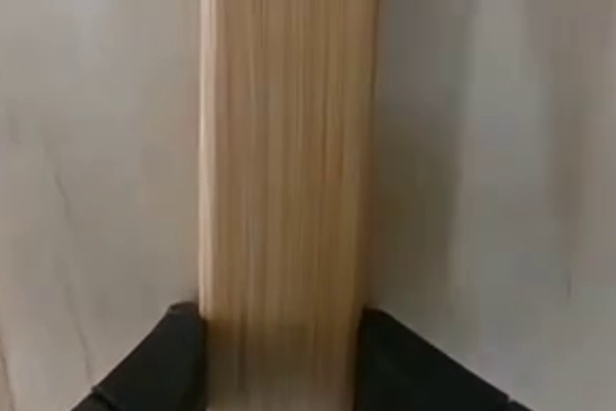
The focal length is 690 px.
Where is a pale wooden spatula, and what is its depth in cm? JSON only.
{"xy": [293, 119], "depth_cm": 7.4}
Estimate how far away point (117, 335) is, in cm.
8.8
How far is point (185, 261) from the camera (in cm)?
8.4
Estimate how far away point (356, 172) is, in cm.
7.5
